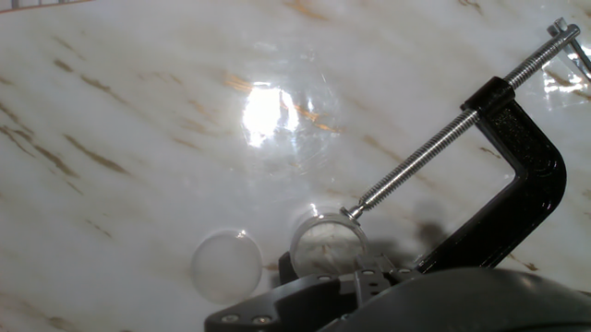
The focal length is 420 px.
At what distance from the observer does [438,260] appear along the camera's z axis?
0.402 metres

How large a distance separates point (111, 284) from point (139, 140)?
0.140 meters

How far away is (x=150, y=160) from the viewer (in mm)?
403

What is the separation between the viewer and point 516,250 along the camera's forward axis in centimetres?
41.1

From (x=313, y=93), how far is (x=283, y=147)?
60mm

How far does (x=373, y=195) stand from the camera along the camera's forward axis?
0.402 metres

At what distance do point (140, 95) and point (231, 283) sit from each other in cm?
20.1

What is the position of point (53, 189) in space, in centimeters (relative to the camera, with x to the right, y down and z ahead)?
(-23.7, 2.1, 40.1)

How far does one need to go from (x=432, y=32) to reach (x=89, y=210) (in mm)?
374

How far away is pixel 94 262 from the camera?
401 mm

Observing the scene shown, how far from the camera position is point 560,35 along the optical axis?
15.74 inches

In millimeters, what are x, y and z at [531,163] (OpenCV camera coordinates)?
(220, -4, 401)

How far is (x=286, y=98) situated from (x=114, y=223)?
205 mm

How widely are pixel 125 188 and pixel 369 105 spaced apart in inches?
9.82

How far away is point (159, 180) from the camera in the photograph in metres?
0.403

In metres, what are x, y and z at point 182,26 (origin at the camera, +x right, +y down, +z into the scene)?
(-0.115, -0.136, 0.404)

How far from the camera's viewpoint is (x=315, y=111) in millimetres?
406

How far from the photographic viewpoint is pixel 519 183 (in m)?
0.406
